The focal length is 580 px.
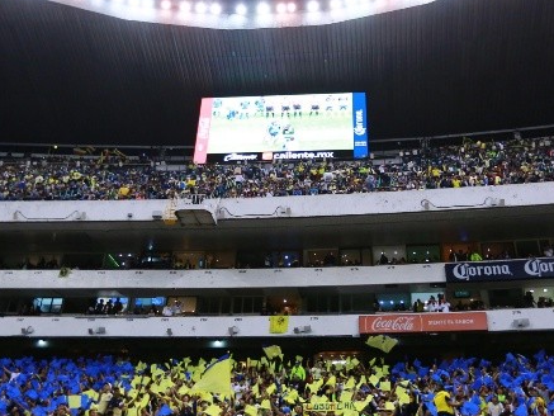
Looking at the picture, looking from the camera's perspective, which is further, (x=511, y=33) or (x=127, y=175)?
(x=127, y=175)

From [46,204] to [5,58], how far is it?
922 centimetres

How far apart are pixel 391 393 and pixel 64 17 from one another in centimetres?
2611

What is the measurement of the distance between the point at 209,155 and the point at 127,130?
9029 mm

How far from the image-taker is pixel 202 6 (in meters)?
32.6

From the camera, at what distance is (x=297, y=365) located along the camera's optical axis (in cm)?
2245

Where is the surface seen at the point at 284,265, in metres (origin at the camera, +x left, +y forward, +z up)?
(-0.48, 35.04, -3.44)

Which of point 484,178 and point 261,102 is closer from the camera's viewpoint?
point 484,178

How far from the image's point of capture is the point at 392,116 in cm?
3702

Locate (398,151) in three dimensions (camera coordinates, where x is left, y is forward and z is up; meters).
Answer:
(-8.13, 38.46, 3.77)

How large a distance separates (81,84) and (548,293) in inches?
1154

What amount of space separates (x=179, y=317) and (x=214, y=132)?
10.8 meters

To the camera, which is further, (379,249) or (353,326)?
(379,249)

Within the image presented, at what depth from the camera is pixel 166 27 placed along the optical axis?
31.9m

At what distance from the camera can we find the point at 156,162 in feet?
133

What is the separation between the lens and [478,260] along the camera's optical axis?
28903 millimetres

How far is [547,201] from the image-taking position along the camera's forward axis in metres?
26.7

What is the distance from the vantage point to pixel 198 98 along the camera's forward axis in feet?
120

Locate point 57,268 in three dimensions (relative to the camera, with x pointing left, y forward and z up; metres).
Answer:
(12.35, 33.70, -3.38)

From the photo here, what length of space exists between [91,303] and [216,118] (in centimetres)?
1306

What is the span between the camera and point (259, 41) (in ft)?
108
